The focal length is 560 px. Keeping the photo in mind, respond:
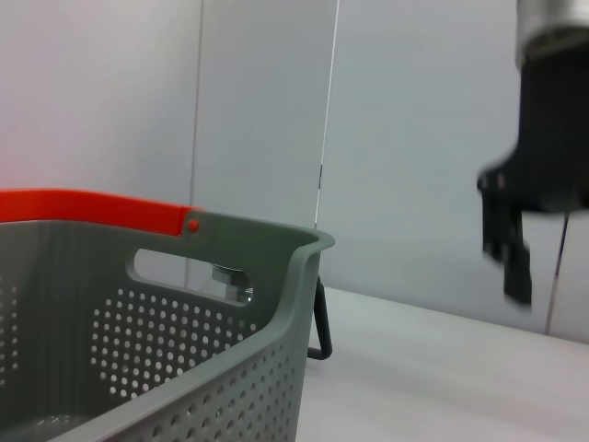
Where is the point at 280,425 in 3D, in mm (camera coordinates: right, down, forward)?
(-5, 113, 317)

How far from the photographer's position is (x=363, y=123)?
3.110 feet

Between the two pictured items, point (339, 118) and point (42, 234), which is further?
point (339, 118)

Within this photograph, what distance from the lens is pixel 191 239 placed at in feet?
1.372

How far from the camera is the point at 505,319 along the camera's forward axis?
0.883 m

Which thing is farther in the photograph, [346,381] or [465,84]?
[465,84]

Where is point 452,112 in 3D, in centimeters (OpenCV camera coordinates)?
(25.7, -17.6, 88.7)

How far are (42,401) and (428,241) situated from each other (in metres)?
0.644

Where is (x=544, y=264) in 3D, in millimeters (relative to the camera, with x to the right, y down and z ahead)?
(385, 61, 853)

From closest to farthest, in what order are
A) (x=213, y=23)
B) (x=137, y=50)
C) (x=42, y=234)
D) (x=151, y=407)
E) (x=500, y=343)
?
(x=151, y=407)
(x=42, y=234)
(x=137, y=50)
(x=213, y=23)
(x=500, y=343)

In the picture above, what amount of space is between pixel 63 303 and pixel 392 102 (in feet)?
2.113

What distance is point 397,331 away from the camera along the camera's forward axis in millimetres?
778

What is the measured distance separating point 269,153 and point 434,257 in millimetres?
333

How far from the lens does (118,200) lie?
443mm

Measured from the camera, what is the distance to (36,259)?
1.437 feet

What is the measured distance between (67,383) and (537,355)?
57.9 cm

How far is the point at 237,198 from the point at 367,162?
302mm

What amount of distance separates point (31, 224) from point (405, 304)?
25.03 inches

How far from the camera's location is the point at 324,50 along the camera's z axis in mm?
903

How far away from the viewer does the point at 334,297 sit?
920 mm

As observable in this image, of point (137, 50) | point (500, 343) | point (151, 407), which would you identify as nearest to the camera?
point (151, 407)

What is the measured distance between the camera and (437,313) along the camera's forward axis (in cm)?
88.8

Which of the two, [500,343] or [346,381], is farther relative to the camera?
[500,343]
